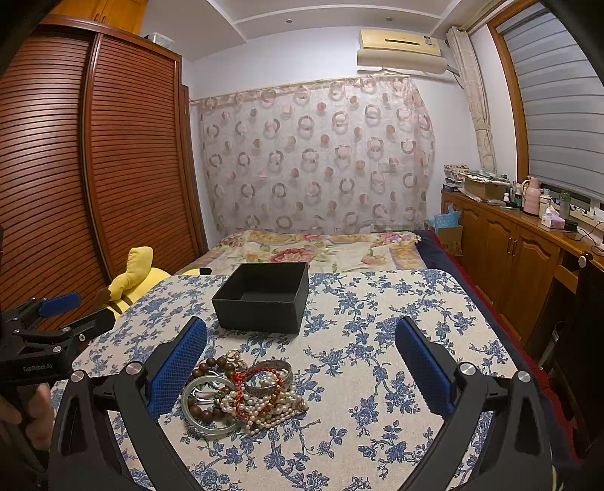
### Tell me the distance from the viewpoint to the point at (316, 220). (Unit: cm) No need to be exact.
226 cm.

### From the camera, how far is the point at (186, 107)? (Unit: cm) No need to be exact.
183 cm.

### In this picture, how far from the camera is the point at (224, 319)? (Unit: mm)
334 mm.

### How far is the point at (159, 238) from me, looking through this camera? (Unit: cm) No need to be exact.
109 cm.

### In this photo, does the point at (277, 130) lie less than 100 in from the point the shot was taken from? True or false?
True.

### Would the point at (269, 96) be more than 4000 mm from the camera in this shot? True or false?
False.

